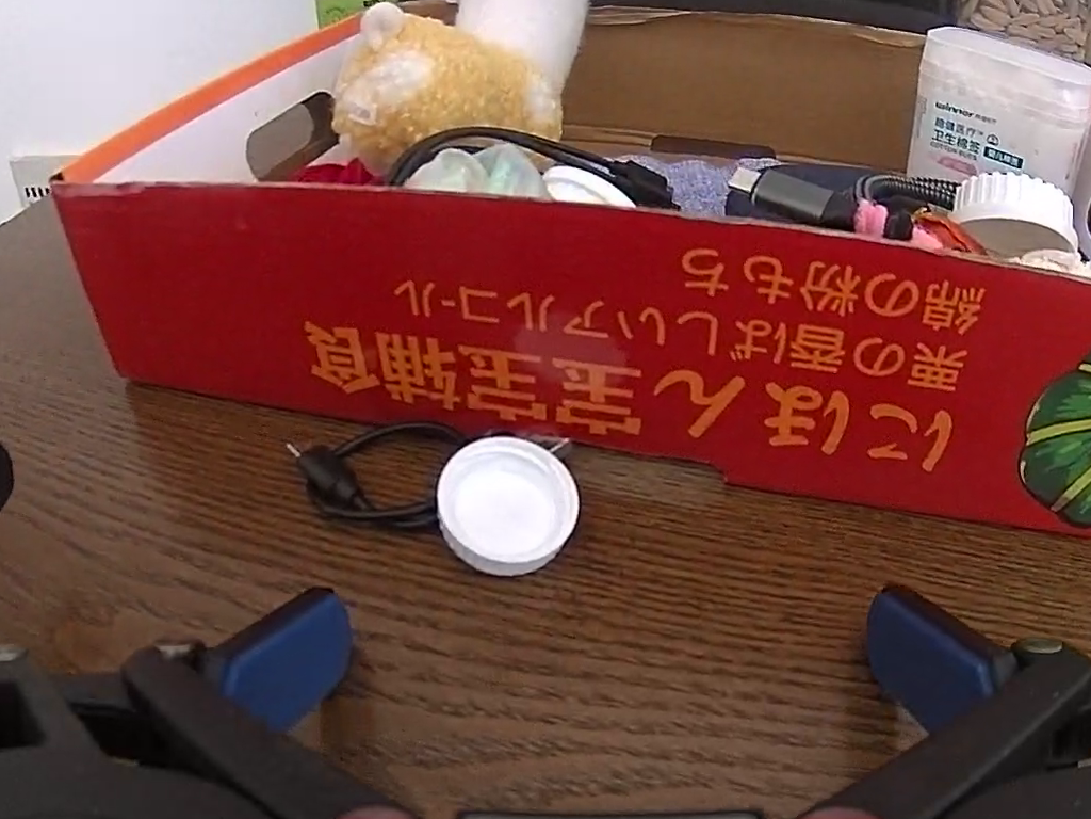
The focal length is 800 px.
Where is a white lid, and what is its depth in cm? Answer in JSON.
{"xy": [506, 497], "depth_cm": 16.7}
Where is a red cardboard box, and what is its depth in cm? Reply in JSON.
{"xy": [809, 363], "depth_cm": 15.7}
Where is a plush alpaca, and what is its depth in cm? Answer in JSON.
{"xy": [418, 79], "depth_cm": 23.3}
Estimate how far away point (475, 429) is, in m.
0.193
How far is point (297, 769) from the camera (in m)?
0.062
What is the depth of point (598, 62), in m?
0.344
